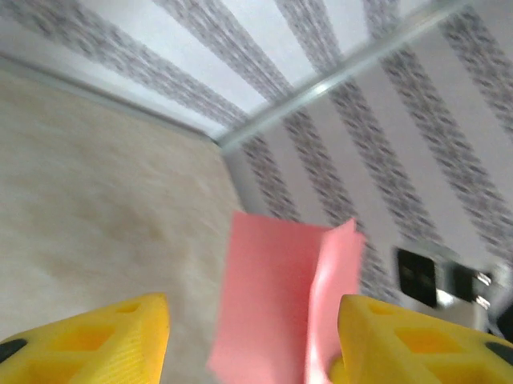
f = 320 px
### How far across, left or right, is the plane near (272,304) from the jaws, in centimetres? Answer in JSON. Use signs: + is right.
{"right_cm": 1.2}

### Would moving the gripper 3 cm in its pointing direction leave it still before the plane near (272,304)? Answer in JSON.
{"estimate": true}

